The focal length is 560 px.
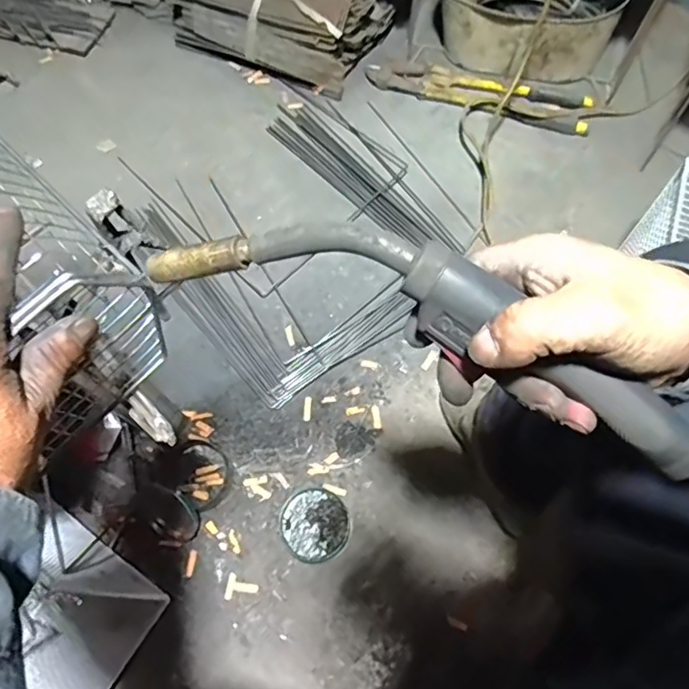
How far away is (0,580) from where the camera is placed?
0.664 ft

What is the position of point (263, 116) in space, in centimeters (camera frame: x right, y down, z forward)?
(-15.3, -43.4, 106.5)

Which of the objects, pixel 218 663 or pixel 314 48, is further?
pixel 314 48

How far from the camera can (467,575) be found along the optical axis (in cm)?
75.9

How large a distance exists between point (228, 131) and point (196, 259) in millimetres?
873

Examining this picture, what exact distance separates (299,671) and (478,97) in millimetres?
983

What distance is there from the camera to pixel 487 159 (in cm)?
98.5

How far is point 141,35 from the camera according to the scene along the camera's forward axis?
1.137 meters

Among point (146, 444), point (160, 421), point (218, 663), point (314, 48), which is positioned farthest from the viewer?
point (314, 48)

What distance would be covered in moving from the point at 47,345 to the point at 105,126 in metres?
0.972

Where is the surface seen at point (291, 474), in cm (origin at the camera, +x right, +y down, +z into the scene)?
(-7.7, 19.1, 81.9)

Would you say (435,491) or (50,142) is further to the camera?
(50,142)

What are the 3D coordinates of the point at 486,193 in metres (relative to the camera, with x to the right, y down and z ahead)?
(0.249, -0.264, 0.984)

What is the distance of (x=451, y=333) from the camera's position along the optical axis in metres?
0.258

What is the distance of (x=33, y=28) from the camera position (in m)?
1.097

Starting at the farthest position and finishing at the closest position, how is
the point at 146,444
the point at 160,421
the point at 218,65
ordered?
the point at 218,65, the point at 146,444, the point at 160,421

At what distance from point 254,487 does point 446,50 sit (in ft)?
2.934

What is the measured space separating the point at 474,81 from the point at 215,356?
694 millimetres

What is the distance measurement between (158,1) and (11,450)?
116.6 cm

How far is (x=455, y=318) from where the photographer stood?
252mm

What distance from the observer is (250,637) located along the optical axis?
2.438ft

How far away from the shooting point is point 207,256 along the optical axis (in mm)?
272

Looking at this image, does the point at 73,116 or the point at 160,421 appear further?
the point at 73,116
